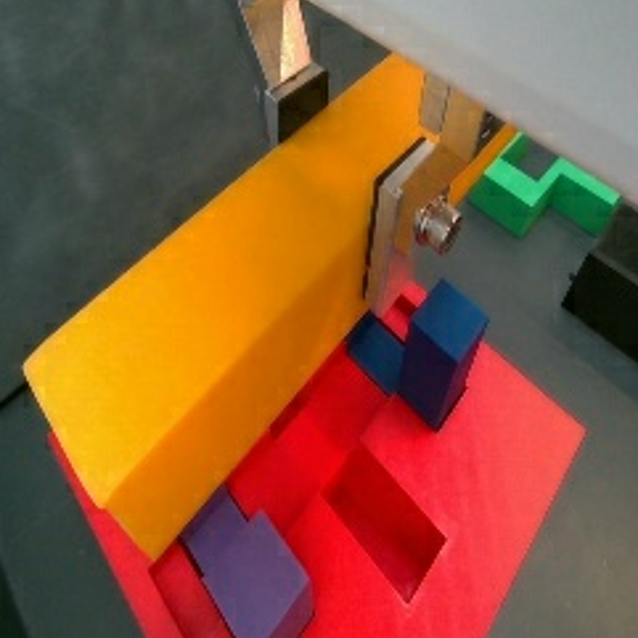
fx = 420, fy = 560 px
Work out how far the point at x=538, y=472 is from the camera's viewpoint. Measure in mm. 234 mm
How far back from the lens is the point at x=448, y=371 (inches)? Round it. 8 in
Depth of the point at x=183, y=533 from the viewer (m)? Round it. 0.22 m
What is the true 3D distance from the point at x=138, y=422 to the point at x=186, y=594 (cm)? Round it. 16 cm
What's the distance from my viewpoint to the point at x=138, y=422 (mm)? 87 mm
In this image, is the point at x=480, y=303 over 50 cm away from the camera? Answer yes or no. No
